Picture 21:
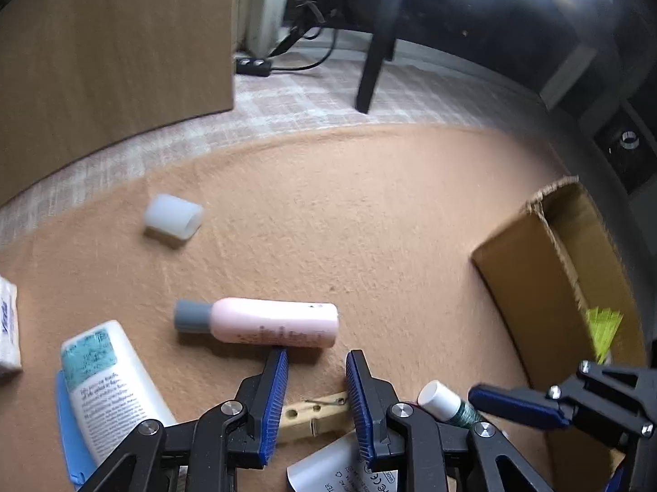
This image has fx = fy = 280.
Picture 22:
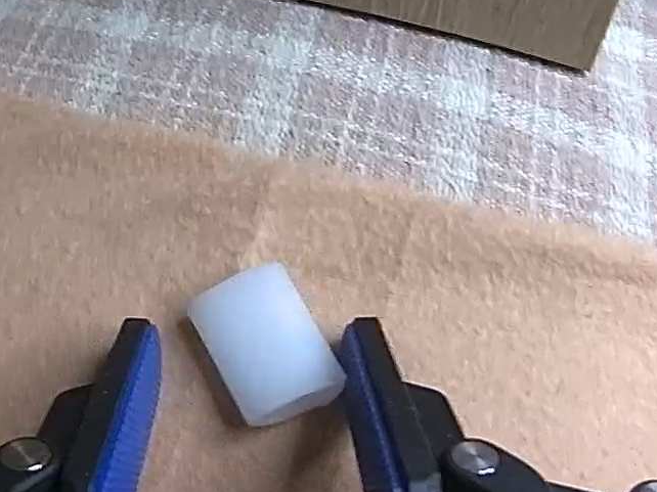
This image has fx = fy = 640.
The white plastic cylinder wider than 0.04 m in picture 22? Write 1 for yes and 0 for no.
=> 0
